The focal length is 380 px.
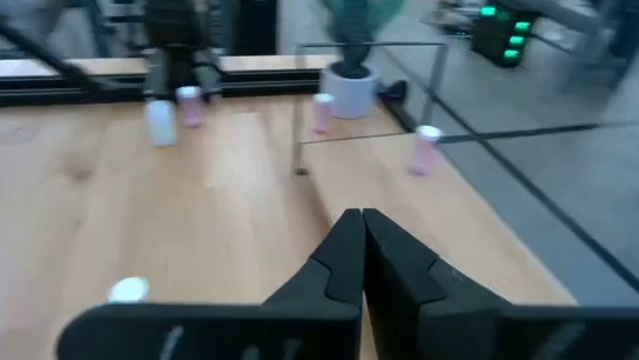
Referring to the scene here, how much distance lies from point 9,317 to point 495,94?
3.196 meters

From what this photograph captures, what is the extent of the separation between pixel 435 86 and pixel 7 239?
9.256 ft

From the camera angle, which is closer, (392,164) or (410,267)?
(410,267)

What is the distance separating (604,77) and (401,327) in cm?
447.8

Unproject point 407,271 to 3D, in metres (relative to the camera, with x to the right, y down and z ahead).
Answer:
(0.016, 0.017, 0.071)

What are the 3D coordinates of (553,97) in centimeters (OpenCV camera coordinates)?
(192.7, -68.1, 303.8)

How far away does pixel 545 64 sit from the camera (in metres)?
3.612

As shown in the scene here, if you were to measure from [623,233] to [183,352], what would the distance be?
92.34 inches

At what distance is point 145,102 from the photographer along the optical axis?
0.665m

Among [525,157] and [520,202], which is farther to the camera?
[525,157]

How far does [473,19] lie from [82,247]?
4.474 meters

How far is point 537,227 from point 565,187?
0.466m

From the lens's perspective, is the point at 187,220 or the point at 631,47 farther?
the point at 631,47

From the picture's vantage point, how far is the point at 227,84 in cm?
72.0

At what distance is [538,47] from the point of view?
4003mm

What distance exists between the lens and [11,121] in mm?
583

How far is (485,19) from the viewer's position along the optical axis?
3.499 m

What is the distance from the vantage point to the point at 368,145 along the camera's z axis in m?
0.544

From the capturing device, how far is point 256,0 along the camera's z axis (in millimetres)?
2709

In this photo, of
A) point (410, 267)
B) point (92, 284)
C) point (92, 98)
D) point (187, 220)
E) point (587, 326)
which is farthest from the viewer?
point (92, 98)

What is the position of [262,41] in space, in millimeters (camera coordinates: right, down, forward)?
(-441, -1075, 2897)

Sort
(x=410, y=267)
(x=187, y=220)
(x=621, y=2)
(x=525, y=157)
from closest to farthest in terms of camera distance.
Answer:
(x=410, y=267) < (x=187, y=220) < (x=525, y=157) < (x=621, y=2)

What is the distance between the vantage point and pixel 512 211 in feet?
6.157
